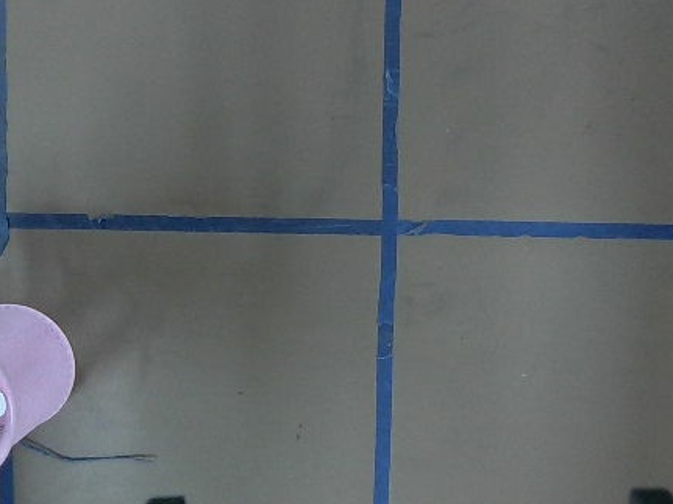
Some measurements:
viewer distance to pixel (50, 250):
0.467 m.
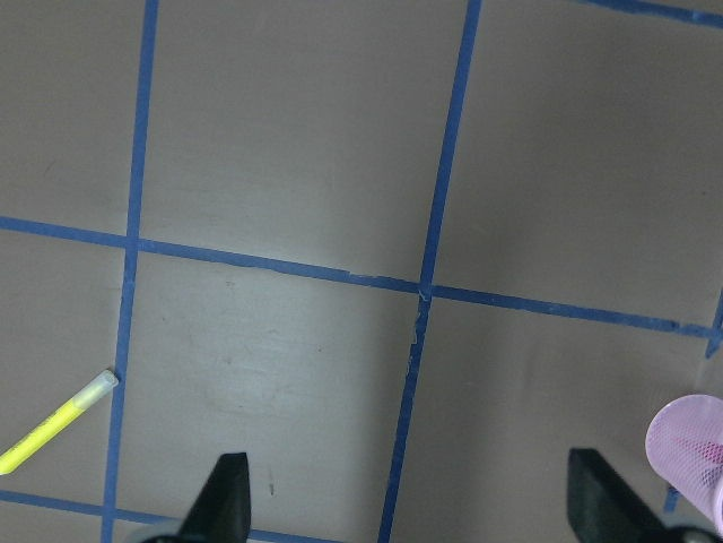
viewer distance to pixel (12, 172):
0.416 m.
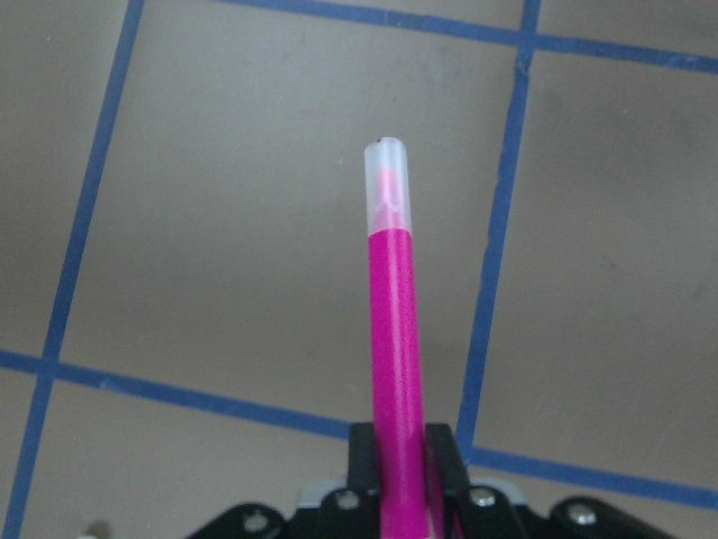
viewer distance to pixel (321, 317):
0.296 m.
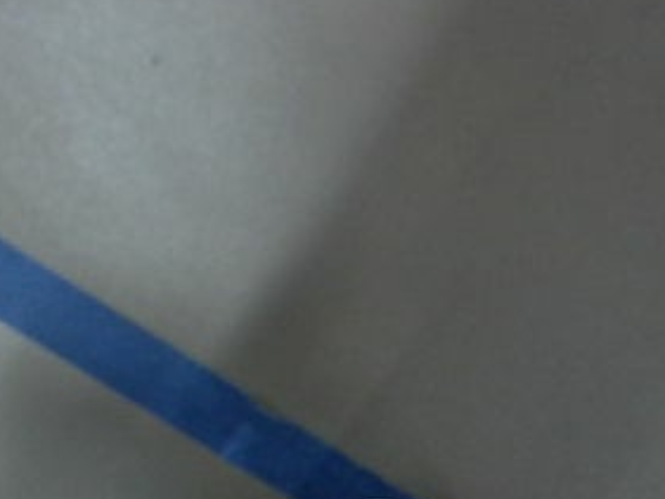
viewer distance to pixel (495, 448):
0.154 m.
